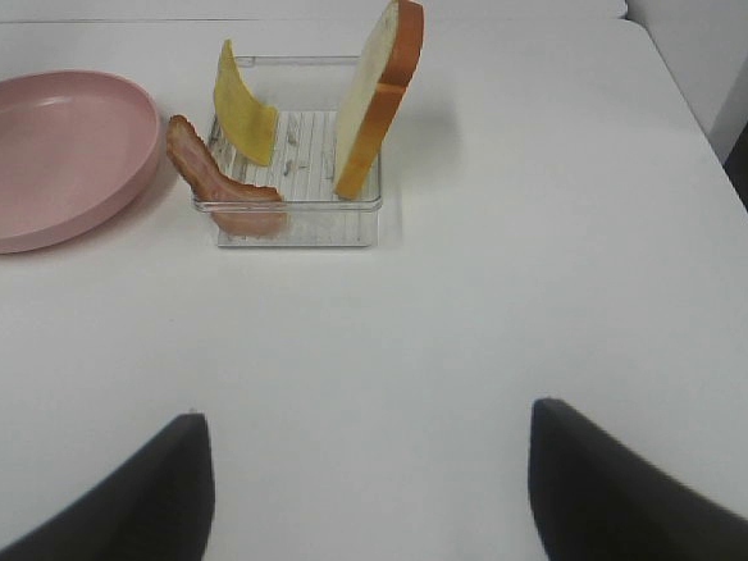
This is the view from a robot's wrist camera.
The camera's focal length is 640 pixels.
The remaining forward travel before the fingers are even with the slice at (x=388, y=60) is 32.3 cm.
In the wrist camera view, aligning the jaws with the slice at (x=388, y=60) takes a move of 2.3 cm right and 6.0 cm up.
